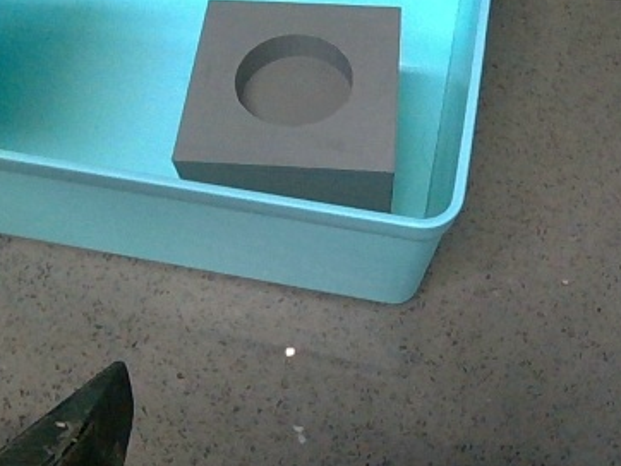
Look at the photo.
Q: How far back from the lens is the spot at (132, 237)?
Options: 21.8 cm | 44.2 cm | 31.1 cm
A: 31.1 cm
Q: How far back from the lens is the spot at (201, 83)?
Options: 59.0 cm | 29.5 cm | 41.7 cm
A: 29.5 cm
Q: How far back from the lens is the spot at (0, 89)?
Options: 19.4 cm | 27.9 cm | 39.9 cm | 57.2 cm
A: 39.9 cm
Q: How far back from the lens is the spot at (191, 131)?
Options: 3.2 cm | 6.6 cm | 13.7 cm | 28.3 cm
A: 28.3 cm
